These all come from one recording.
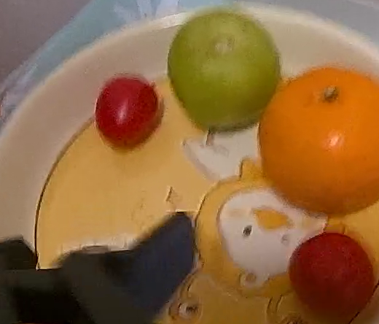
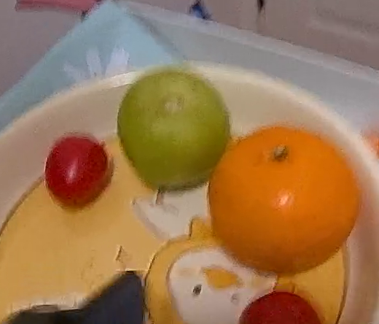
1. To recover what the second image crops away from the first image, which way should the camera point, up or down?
Down.
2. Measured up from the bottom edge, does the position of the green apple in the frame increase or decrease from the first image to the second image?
Decrease.
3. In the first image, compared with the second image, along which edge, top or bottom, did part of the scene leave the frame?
Top.
